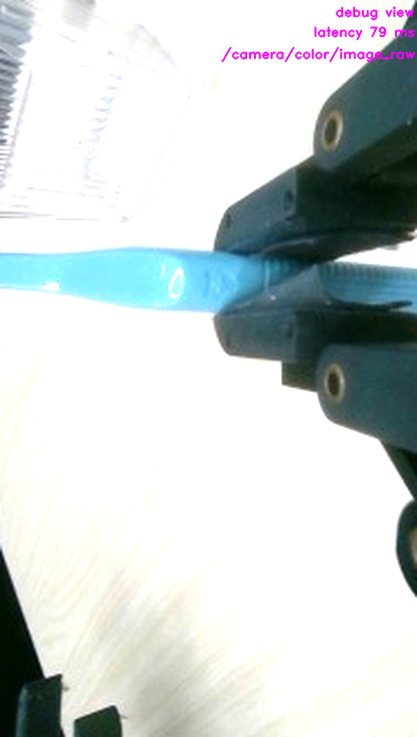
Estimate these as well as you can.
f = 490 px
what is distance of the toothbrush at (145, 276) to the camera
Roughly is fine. 0.09 m
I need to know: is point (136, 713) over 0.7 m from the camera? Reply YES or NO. NO
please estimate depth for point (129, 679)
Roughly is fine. 0.37 m
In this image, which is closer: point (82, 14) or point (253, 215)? point (253, 215)
